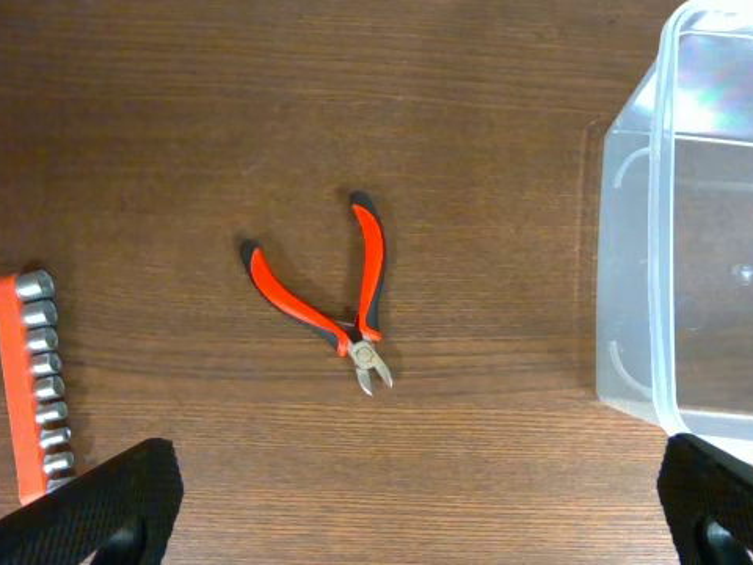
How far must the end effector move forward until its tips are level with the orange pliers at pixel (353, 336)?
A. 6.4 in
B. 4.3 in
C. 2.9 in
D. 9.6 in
A. 6.4 in
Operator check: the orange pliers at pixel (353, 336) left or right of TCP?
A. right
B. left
B. left
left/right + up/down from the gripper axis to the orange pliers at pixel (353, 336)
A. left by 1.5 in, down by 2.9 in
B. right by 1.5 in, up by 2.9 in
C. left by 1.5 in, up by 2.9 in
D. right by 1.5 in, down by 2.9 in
A. left by 1.5 in, down by 2.9 in
